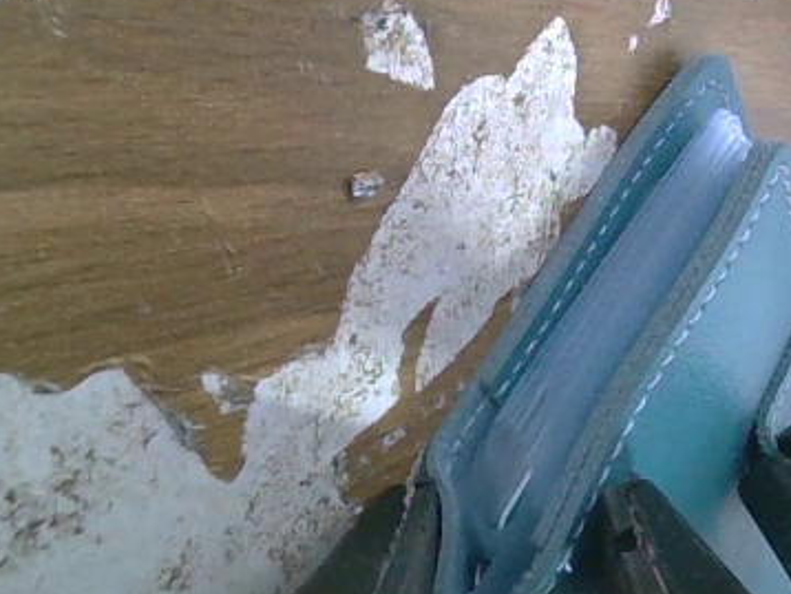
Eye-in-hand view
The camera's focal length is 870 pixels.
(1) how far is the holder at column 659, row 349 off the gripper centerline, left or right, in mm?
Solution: right by 15 millimetres
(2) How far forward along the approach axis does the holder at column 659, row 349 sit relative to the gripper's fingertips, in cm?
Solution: 0.7 centimetres
